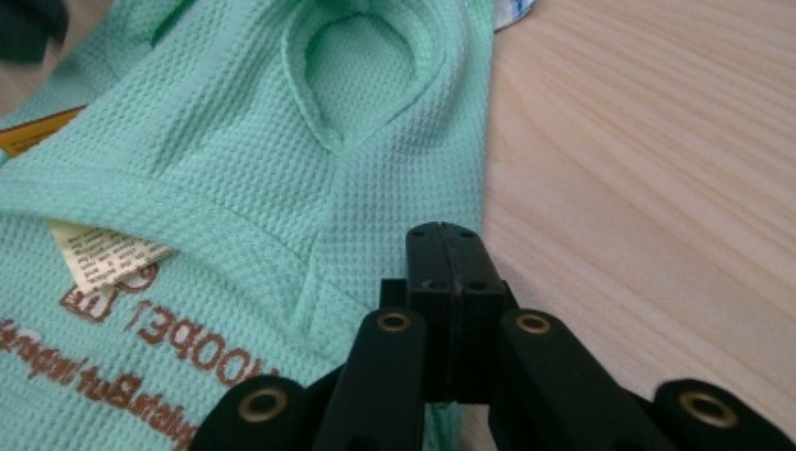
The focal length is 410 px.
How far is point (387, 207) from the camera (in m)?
0.108
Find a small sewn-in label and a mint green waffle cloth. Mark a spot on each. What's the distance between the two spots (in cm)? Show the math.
Small sewn-in label: pixel (106, 256), depth ≈ 11.8 cm
Mint green waffle cloth: pixel (273, 139), depth ≈ 12.8 cm
Offset across the image ≈ 5.8 cm
Depth offset = 12.8 - 11.8 = 1.0 cm
Total distance = √(offset across the image² + depth offset²) = √(5.8² + 1.0²) = 5.9 cm
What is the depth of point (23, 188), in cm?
10.8
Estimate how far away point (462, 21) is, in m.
0.148
